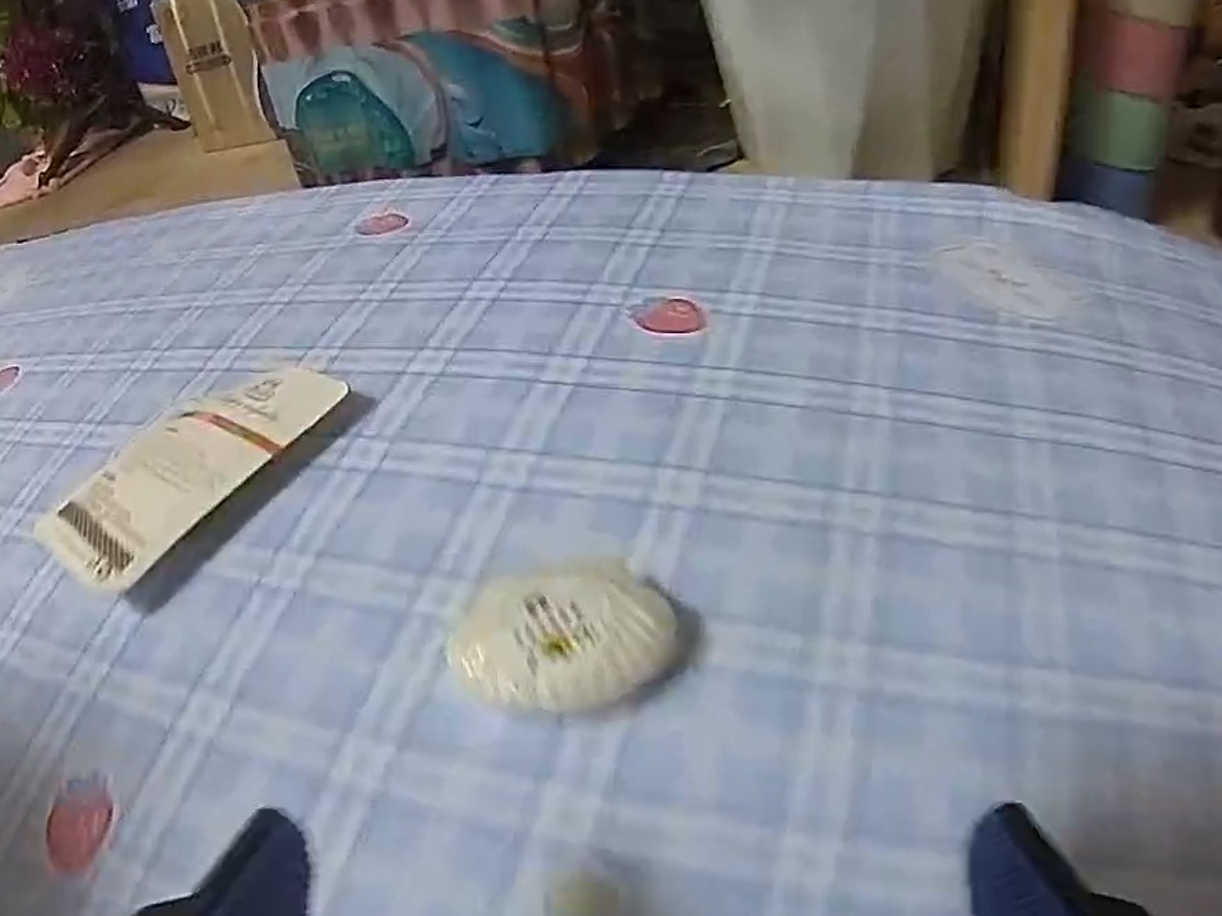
Which of these is closer to the viewer: the packet at (192, 474) or the round wrapper at (568, 637)? Answer in a sentence. That's the round wrapper.
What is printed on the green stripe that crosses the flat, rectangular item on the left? The stripe is orange-red, not green, and no print is legible on it.
From the image, estimate how long the round wrapper at (568, 637) really is. Tell me briefly. Maybe 2.2 inches.
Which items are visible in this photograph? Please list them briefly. Checked cloth, flat printed packet, oval wrapped item, dark gripper tips, pale tapered container, flowers
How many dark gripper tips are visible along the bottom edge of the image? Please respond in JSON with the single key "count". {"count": 2}
